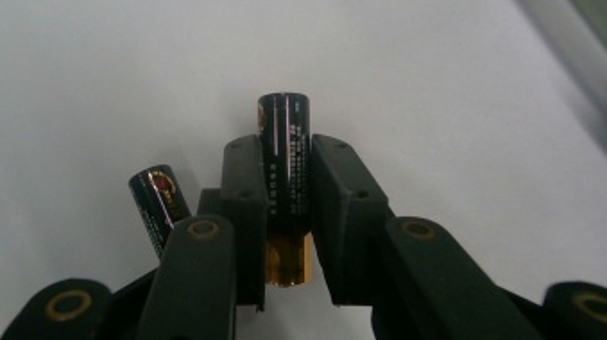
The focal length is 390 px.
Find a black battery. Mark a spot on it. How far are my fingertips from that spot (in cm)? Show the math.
Where the fingertips would meet: at (279, 174), depth ≈ 11.2 cm
Black battery: at (283, 160), depth ≈ 9.7 cm
Forward = object depth - fingertip depth = 9.7 - 11.2 = -1.5 cm
Right of the fingertips ≈ 0.0 cm
Down from the fingertips ≈ -0.4 cm
Straight-line distance = √(forward² + right² + down²) = √((-1.5)² + 0.0² + (-0.4)²) = 1.6 cm
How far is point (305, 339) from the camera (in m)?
0.118
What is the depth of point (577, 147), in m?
0.123
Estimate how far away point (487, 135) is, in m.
0.125
